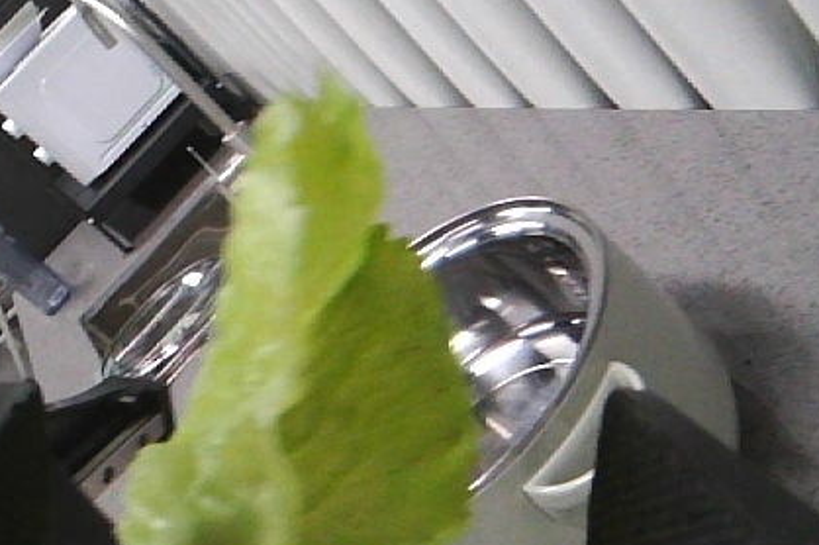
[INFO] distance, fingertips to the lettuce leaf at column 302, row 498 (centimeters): 1.5
